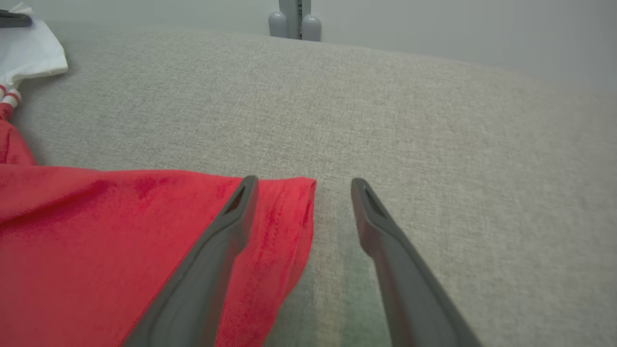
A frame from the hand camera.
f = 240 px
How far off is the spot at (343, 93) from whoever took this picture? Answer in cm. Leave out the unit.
17.8
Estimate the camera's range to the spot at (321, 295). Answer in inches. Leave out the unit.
4.2
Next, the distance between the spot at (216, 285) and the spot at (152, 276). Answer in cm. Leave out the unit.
6.9
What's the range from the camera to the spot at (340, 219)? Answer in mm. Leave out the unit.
125
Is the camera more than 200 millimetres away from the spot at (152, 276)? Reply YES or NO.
NO
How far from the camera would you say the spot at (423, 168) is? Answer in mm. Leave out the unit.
142
